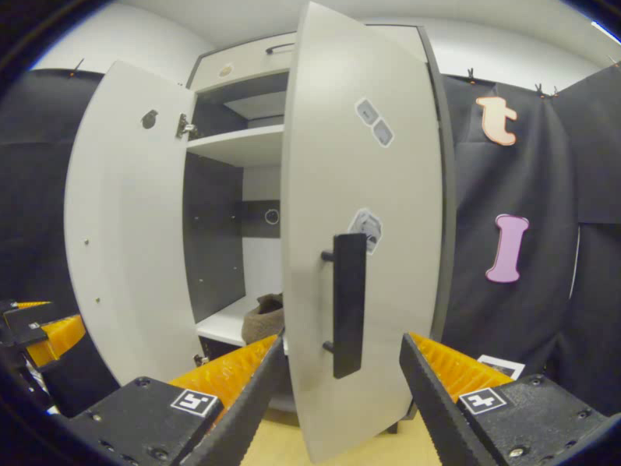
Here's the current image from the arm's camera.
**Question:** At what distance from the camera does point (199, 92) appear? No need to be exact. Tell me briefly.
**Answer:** The distance from the camera to point (199, 92) is 44 cm.

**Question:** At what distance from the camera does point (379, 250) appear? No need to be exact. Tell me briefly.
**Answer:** The distance from the camera to point (379, 250) is 27 cm.

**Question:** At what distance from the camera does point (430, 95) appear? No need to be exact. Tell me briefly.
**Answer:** The distance from the camera to point (430, 95) is 31 cm.

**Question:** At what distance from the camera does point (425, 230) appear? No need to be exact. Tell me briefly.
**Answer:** The distance from the camera to point (425, 230) is 31 cm.

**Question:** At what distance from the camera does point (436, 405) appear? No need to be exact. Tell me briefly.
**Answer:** The distance from the camera to point (436, 405) is 7 cm.

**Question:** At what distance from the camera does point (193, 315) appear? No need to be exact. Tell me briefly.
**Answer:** The distance from the camera to point (193, 315) is 49 cm.

